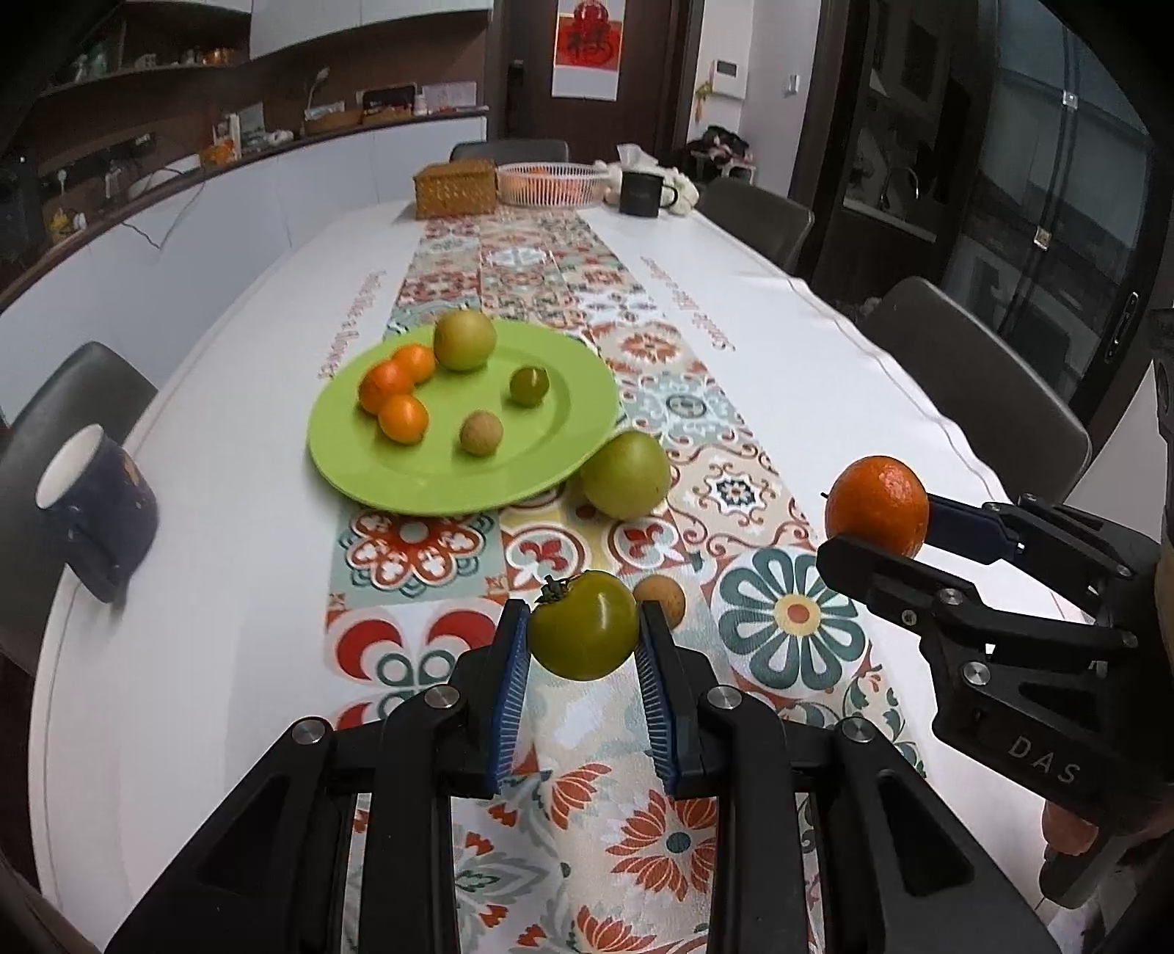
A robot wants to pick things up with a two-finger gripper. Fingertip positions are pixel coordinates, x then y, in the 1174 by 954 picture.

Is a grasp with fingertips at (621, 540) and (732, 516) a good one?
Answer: No

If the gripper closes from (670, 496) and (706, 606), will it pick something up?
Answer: No

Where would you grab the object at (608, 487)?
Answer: [[580, 459], [679, 523]]

